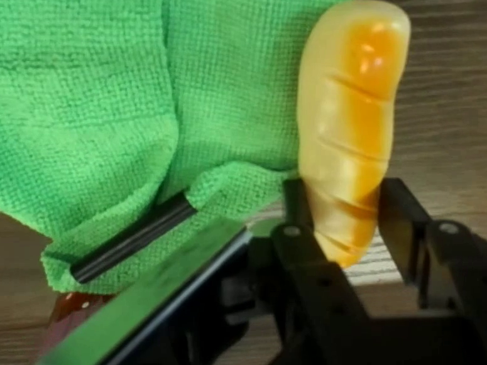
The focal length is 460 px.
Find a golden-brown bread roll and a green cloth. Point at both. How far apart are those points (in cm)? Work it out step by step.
Golden-brown bread roll: at (352, 103), depth ≈ 14.4 cm
Green cloth: at (75, 59), depth ≈ 15.0 cm
Gap across the image ≈ 9.0 cm
Depth gap = 15.0 - 14.4 = 0.6 cm
Distance = √(gap across the image² + depth gap²) = √(9.0² + 0.6²) = 9.0 cm
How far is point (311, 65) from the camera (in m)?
0.146
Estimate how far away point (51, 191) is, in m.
0.167
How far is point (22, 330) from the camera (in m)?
0.217
